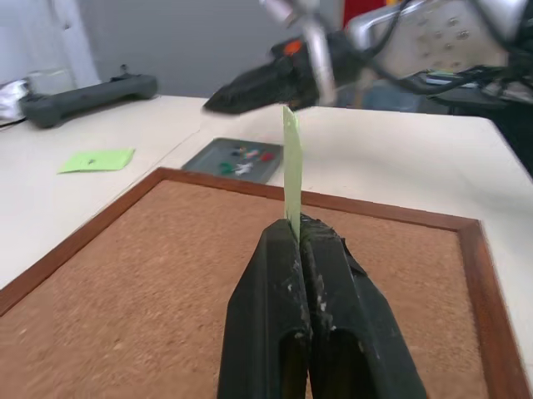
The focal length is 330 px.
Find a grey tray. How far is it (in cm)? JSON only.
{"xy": [217, 151], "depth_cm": 38.2}
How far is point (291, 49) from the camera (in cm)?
28.4
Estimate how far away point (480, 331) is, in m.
0.171
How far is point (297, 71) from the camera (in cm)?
28.2
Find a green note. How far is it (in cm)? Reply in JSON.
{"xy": [112, 160], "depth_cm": 39.3}
